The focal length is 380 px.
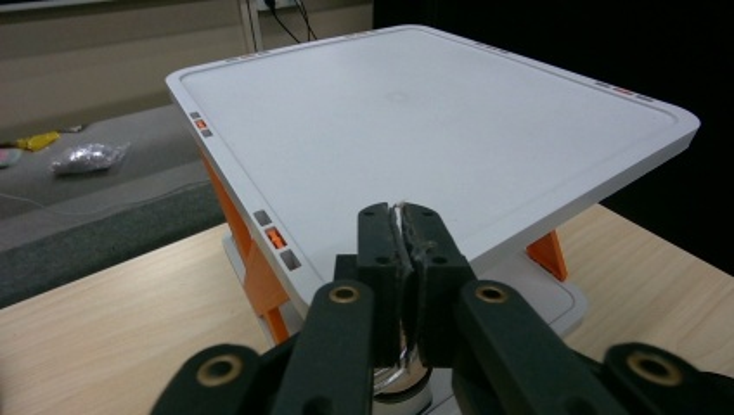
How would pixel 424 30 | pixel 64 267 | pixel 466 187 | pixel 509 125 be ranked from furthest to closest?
1. pixel 64 267
2. pixel 424 30
3. pixel 509 125
4. pixel 466 187

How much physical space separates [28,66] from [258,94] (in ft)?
4.329

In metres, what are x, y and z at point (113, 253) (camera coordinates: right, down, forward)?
(-0.843, 0.152, 1.240)

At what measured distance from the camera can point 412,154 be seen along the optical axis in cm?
18.9

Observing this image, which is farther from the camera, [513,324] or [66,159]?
[66,159]

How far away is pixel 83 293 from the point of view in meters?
0.334

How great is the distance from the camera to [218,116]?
0.223m

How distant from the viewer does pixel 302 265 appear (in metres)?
0.130

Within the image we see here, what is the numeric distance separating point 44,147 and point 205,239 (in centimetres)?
196.8

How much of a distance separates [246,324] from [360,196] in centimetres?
20.2

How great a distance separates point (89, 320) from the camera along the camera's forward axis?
0.312 metres

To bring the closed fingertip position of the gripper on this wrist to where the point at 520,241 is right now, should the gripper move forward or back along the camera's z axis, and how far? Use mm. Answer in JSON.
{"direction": "forward", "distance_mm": 30}

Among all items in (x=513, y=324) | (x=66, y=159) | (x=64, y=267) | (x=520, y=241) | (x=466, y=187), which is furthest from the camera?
(x=66, y=159)

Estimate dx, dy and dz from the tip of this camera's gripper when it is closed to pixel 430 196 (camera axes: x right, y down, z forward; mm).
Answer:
(18, -12, 48)

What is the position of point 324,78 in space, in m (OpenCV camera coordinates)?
(-0.030, -0.093, 0.270)

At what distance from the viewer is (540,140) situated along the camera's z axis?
19.5 centimetres

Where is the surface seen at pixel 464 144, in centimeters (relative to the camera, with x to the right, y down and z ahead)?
(5.1, -3.3, 19.5)

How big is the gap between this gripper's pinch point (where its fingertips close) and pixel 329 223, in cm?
4.2

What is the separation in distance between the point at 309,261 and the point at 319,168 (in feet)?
0.200

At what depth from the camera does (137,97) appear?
131.6 cm

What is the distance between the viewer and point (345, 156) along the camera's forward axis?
188 millimetres

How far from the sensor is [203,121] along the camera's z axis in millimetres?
213

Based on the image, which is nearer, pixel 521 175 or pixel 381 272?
pixel 381 272

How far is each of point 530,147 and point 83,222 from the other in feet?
5.288

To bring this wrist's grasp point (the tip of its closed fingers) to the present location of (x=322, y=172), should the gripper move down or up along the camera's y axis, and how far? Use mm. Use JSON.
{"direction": "up", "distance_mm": 24}

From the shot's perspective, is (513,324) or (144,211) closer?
(513,324)

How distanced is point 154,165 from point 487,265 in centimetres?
180.6
